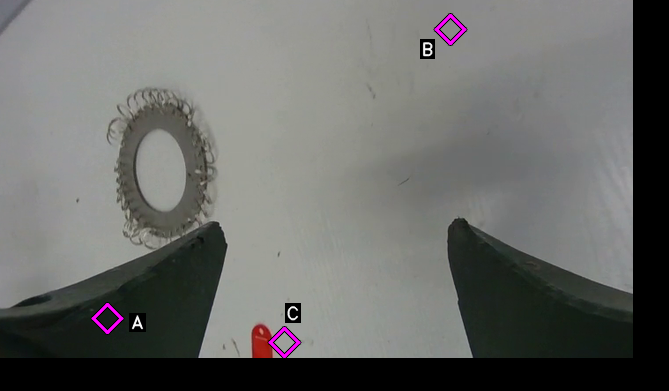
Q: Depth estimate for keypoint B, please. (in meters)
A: 0.24 m
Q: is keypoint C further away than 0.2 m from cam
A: yes
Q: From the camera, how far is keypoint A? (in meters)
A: 0.08 m
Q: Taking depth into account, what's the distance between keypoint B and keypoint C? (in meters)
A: 0.28 m
